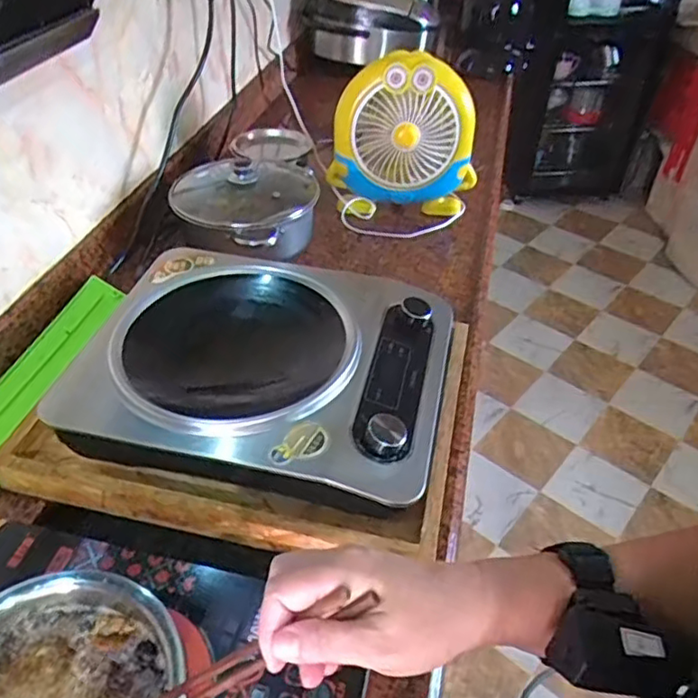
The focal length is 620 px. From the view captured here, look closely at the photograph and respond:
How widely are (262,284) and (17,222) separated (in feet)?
1.08

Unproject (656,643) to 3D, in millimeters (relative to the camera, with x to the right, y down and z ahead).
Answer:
(157, 150, 314)

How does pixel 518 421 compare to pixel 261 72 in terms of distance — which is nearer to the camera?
pixel 261 72

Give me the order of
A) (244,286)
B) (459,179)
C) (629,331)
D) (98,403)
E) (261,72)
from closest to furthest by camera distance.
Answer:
(98,403)
(244,286)
(459,179)
(261,72)
(629,331)

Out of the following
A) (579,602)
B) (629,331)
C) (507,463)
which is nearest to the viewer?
(579,602)

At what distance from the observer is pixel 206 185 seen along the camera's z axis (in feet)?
3.55

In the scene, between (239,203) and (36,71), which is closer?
(36,71)

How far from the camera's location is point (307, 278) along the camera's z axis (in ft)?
2.67

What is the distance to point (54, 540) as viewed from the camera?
0.63 meters

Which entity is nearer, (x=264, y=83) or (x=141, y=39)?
(x=141, y=39)

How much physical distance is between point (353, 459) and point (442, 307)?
0.31m

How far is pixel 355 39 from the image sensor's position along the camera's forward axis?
207.7cm

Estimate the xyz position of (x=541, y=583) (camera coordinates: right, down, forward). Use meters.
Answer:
(0.110, 0.133, 0.351)

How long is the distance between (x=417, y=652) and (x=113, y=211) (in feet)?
3.01

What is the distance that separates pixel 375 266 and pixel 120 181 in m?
0.45

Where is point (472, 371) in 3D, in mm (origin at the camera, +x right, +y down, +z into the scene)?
(169, 30, 848)

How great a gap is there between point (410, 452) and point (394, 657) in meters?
0.31

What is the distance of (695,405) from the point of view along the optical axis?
194.9 centimetres

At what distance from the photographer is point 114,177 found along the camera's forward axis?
1.02 metres

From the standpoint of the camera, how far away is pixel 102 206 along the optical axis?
3.256 feet

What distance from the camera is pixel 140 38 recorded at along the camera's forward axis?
1.03 metres

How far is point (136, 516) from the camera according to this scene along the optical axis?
2.139ft

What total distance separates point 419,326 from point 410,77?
55.3 centimetres
